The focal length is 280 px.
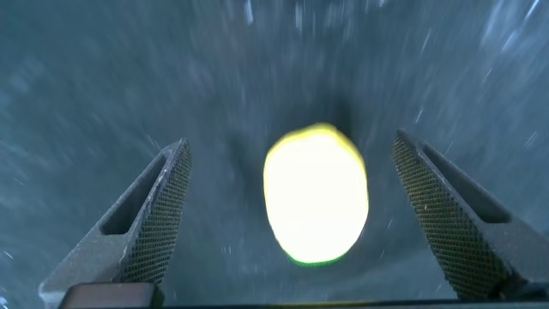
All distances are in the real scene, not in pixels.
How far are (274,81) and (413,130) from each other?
0.104 m

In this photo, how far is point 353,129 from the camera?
0.187 m

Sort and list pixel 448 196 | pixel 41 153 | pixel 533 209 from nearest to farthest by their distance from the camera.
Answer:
1. pixel 448 196
2. pixel 41 153
3. pixel 533 209

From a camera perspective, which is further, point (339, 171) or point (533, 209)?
point (533, 209)

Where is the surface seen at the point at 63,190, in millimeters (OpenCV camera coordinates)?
(-133, 24, 177)

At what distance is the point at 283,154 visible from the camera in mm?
152

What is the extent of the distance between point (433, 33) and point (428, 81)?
0.096 feet

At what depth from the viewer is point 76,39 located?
148mm

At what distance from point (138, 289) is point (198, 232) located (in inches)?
5.68

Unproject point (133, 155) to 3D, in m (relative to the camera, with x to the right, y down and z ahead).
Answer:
(-0.086, 0.001, 0.175)

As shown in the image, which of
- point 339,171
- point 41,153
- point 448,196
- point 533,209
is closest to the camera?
point 448,196

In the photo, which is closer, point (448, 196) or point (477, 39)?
point (448, 196)

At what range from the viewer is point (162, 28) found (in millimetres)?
151

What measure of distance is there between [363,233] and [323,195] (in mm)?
100

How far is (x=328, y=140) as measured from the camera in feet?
0.491

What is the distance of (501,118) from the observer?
199 mm

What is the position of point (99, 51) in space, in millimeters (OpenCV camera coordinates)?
(-93, -56, 151)

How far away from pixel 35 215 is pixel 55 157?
0.046 meters

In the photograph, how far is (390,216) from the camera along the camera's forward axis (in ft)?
0.719

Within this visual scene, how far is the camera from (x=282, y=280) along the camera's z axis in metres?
0.229

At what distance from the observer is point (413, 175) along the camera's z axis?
0.354 feet

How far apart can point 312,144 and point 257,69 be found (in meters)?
0.057
